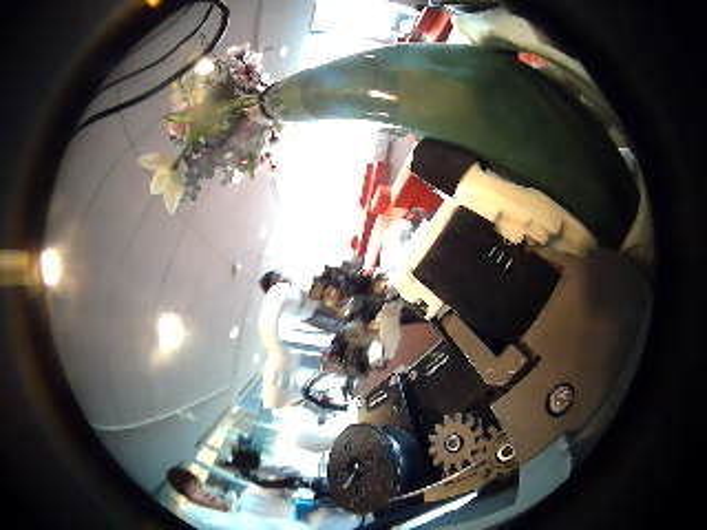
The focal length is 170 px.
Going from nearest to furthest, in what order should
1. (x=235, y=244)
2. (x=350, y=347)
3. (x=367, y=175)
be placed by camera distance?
(x=350, y=347), (x=235, y=244), (x=367, y=175)

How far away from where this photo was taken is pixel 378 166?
4110mm

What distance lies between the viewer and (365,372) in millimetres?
214

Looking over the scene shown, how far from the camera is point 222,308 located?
7.083ft

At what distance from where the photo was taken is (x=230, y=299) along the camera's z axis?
2.391m

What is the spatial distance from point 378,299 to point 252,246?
334.0cm

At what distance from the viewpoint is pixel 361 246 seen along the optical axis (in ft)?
13.427

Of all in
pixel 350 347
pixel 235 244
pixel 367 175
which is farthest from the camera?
pixel 367 175

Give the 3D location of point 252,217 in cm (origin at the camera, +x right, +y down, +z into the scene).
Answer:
(-178.7, -81.9, 282.9)

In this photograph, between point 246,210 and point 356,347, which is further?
point 246,210

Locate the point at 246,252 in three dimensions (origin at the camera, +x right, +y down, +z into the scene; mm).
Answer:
(-1865, -151, 2775)

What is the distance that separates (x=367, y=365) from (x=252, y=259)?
3.392 metres

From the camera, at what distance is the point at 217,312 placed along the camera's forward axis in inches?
80.68

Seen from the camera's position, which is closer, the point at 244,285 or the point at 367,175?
the point at 244,285

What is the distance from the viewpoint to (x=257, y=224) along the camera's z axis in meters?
3.023

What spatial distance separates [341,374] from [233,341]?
3254mm

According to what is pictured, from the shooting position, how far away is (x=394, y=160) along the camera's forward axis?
4025 millimetres

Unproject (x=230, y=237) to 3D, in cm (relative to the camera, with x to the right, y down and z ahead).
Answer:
(-183.8, -37.1, 227.7)

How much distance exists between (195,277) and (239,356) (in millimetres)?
1919

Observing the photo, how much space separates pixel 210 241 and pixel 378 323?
250.4 centimetres

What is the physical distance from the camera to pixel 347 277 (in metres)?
0.283

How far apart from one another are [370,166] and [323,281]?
476.0 cm

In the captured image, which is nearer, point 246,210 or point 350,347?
point 350,347
